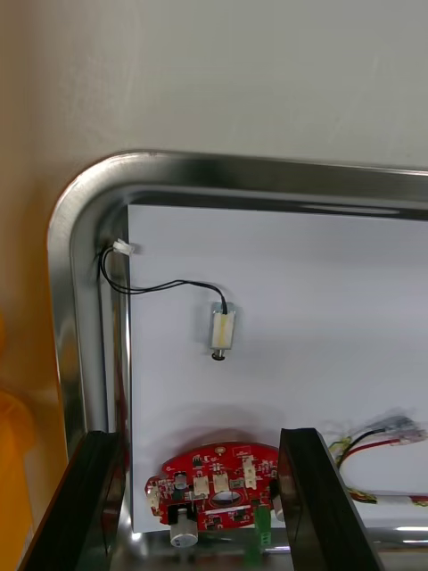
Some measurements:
**Depth estimate for the surface at (216, 142), please.**
150 mm.

**In this image, which is closer: the surface at (38, 209) or the surface at (274, 427)?**
The surface at (38, 209).

**I'd like the distance from the camera to the surface at (114, 278).**
161 mm.

**How far are the surface at (38, 209) and the surface at (325, 168) from each other?**
122 mm.

